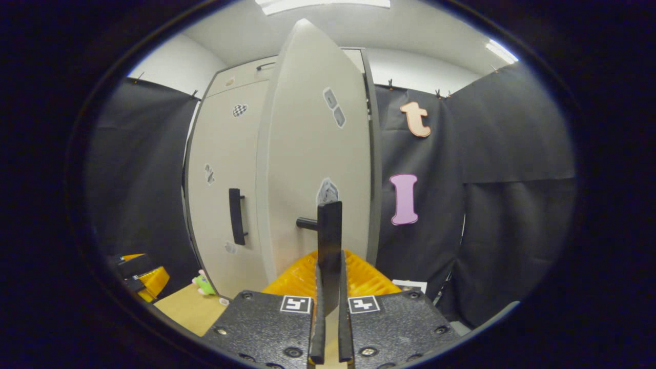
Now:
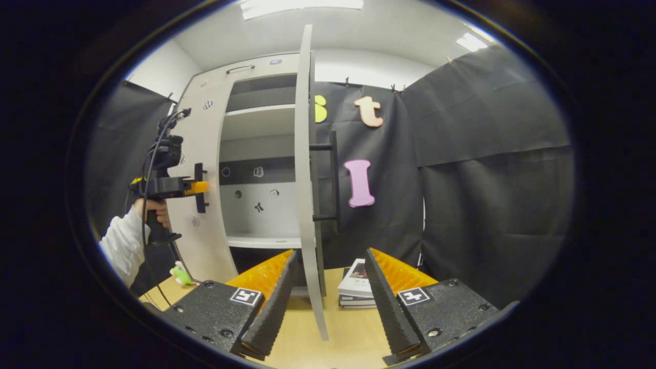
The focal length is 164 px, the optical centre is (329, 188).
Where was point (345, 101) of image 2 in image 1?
[390, 106]
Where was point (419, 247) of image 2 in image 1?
[451, 265]
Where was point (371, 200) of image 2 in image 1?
[414, 218]
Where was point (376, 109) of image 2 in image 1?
[423, 117]
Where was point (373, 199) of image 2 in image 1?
[417, 217]
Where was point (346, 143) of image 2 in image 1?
[392, 154]
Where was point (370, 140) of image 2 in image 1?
[417, 151]
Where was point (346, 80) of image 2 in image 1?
[390, 82]
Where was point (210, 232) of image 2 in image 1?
[245, 262]
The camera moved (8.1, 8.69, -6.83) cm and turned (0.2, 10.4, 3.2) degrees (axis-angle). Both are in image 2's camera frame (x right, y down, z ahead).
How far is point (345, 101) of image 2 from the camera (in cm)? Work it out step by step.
In image 1: (390, 106)
Lens distortion: too large to triangulate
Estimated depth ≈ 100.1 cm
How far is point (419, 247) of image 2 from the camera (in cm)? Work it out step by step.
In image 1: (451, 265)
Lens distortion: too large to triangulate
Estimated depth ≈ 103.6 cm
